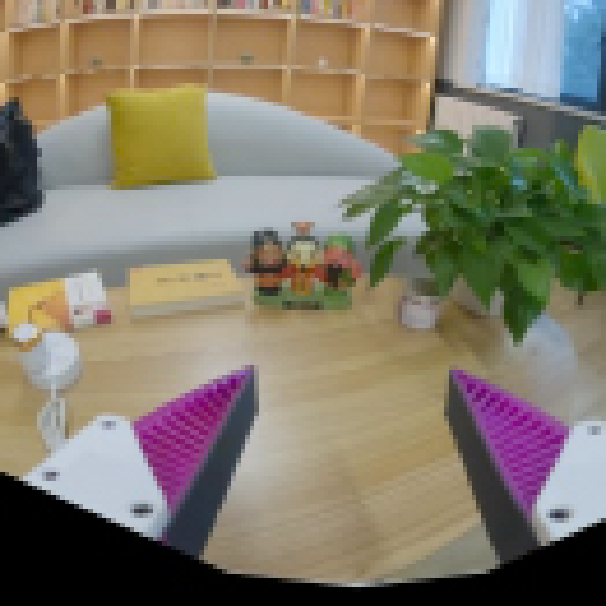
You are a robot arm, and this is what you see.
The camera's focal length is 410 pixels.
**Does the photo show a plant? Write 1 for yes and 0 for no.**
1

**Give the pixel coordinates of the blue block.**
I don't see the blue block anywhere in the frame.

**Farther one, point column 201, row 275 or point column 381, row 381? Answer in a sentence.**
The farther one is point column 201, row 275.

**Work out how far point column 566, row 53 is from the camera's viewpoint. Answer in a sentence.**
It's 2064mm away.

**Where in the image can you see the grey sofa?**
column 117, row 191

